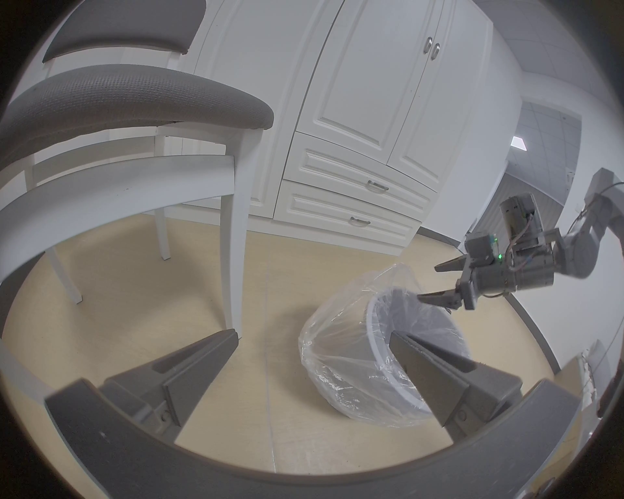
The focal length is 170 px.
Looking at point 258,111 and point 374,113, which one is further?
point 374,113

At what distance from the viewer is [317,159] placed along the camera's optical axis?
0.58m

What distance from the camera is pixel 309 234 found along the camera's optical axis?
2.628 ft

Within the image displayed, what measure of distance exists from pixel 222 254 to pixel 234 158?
0.408ft

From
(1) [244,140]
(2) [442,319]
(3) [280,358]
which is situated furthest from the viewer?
(3) [280,358]

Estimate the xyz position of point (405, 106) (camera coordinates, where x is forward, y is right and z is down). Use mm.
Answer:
(483, 374, -572)

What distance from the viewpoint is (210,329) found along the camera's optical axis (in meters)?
0.35

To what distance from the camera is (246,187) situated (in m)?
0.17

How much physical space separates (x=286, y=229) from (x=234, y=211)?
0.60 m

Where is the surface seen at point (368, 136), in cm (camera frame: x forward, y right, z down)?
(55.4, 22.2, -44.0)

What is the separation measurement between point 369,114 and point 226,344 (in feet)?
2.46

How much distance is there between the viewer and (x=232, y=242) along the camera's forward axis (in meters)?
0.19

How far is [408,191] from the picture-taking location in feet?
2.34

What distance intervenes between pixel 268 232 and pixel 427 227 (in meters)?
1.71

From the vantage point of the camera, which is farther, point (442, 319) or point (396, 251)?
point (396, 251)

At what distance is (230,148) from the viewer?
0.443 ft

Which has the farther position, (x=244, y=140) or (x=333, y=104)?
(x=333, y=104)

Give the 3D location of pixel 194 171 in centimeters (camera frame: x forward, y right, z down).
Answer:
(11.2, -9.4, -6.4)

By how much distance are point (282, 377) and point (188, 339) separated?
231 mm

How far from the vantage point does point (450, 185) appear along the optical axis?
4.324ft

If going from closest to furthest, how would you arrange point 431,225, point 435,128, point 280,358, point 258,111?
point 258,111
point 280,358
point 435,128
point 431,225

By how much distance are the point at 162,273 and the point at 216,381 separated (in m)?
0.36

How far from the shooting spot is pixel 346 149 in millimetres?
571
